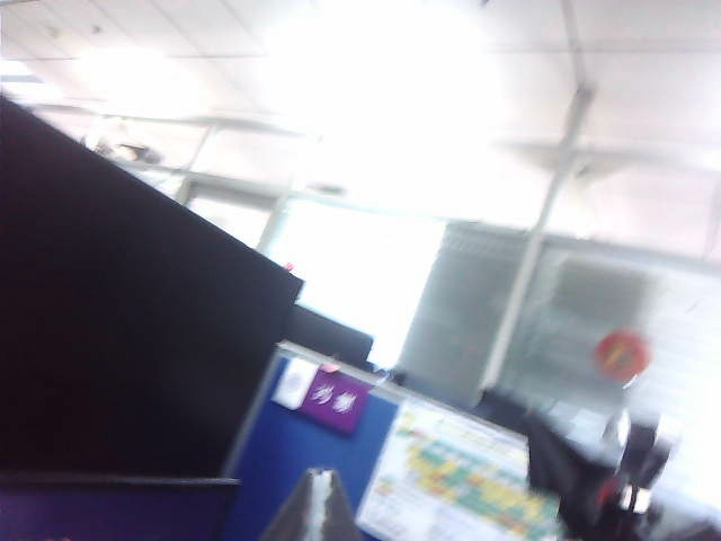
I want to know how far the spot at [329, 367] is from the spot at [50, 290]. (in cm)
50 cm
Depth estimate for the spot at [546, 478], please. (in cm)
46 cm
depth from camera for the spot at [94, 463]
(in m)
0.54 m
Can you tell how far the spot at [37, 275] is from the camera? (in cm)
44 cm
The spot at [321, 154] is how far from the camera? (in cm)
300 cm
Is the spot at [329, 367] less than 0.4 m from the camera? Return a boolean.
False
